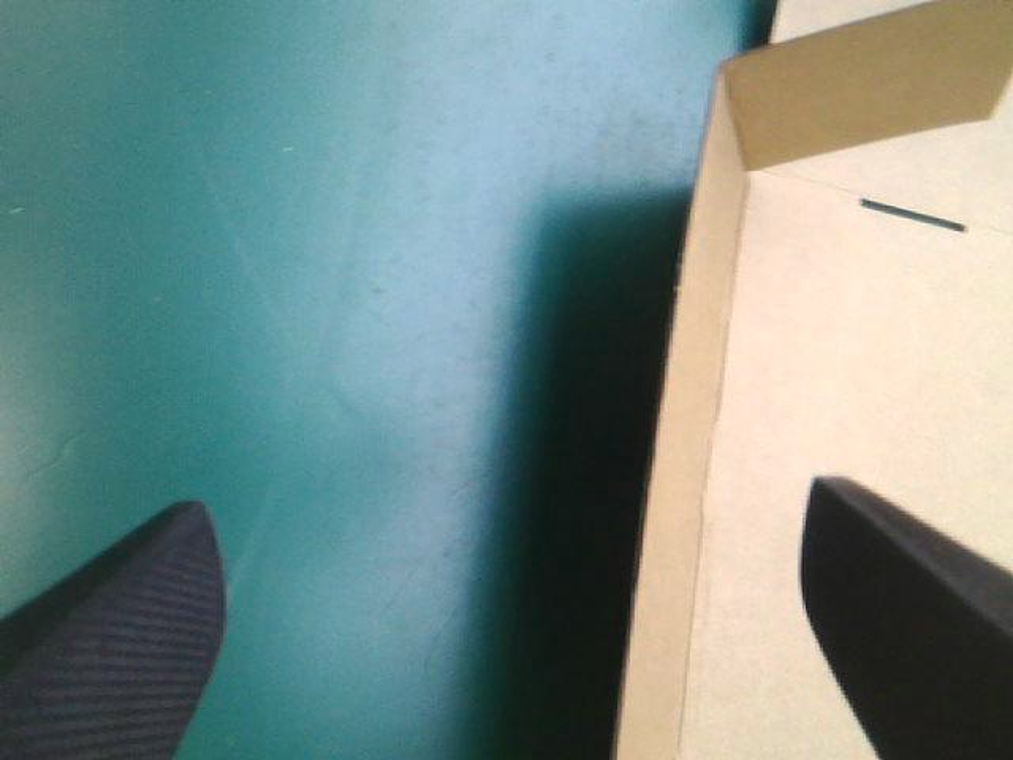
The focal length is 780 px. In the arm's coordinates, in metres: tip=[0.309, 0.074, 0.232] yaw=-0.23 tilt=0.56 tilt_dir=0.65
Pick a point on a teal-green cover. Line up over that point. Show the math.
Teal-green cover: pixel (317, 319)
Where the gripper would land: (333, 466)
Gap right in the image ~ -0.005 m
Gap up in the image ~ 0.050 m
Image right, in the arm's axes = (cos(yaw), sin(yaw)) = (cos(-0.23), sin(-0.23)) = (0.974, -0.228)
Image up, in the arm's axes = (-sin(yaw), cos(yaw)) = (0.228, 0.974)
Move = gap right * image right + gap up * image up = -0.005 * (0.974, -0.228) + 0.050 * (0.228, 0.974) = (0.007, 0.050) m
Goal = tip + move = (0.309, 0.074) + (0.007, 0.050) = (0.316, 0.124) m
Length of the move = sqrt(0.007**2 + 0.050**2) = 0.050 m
Lined up already (within 0.02 m)? 0.050 >= 0.02, so no
